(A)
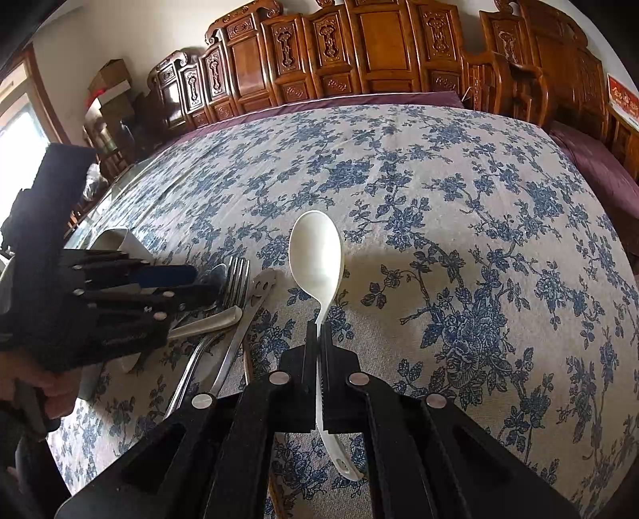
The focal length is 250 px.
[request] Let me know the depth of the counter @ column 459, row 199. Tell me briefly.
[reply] Looks like 196 mm.
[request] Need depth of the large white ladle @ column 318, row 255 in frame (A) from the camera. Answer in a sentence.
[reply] The large white ladle @ column 318, row 255 in frame (A) sits about 161 mm away.
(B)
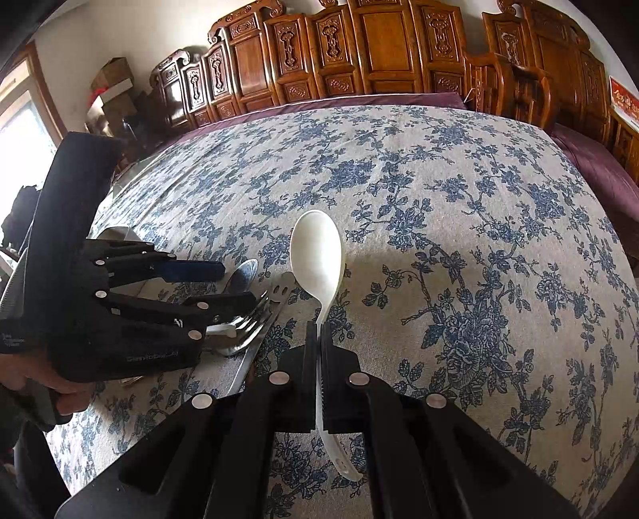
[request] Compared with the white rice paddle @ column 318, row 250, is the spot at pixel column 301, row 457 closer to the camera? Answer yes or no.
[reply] Yes
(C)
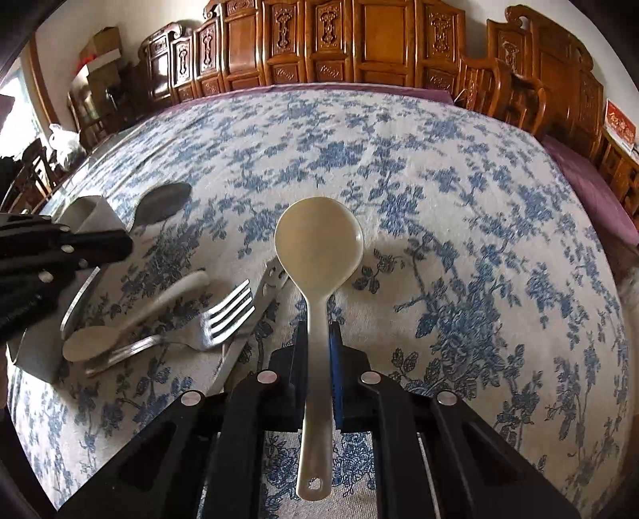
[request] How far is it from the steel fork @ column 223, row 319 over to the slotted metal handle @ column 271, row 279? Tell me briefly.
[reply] ~41 mm
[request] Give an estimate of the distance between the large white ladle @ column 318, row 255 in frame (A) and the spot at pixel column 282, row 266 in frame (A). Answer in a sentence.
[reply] My estimate is 46 mm.
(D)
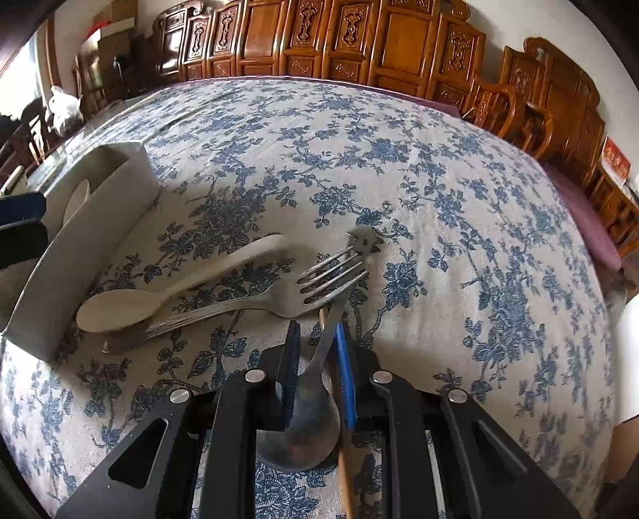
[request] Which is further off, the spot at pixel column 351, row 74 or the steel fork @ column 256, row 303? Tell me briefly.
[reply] Farther: the spot at pixel column 351, row 74
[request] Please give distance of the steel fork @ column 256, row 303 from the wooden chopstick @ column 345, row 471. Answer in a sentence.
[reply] I'd say 104 mm.
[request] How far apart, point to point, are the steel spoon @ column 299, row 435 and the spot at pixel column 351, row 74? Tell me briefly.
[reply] About 1229 mm apart.
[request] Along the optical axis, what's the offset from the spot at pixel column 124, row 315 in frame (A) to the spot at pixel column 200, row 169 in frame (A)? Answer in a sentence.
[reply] It's 300 mm deeper.
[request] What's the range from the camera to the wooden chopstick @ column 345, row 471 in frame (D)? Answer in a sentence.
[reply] That's 88 mm.
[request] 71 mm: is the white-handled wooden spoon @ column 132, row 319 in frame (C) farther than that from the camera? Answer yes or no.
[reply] Yes
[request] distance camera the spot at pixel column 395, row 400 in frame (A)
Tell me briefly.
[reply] About 67 mm from the camera.
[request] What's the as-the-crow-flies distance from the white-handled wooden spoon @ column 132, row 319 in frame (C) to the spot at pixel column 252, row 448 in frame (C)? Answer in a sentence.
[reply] I'd say 163 mm.
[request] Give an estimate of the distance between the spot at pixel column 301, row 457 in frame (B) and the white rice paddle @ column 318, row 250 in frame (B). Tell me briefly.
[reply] 129 mm
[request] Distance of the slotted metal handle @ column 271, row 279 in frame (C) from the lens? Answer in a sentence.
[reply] Its depth is about 159 mm.
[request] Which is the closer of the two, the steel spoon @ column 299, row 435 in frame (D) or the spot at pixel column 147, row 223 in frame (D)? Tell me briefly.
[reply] Closer: the steel spoon @ column 299, row 435 in frame (D)
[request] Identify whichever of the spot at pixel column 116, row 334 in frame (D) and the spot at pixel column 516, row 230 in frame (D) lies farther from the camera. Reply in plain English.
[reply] The spot at pixel column 516, row 230 in frame (D), I'd say.
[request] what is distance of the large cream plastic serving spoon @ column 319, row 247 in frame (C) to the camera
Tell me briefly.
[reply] About 142 mm.
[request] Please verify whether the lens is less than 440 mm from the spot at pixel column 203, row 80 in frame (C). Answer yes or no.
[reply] No
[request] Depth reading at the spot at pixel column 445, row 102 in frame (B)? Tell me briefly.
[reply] About 648 mm.
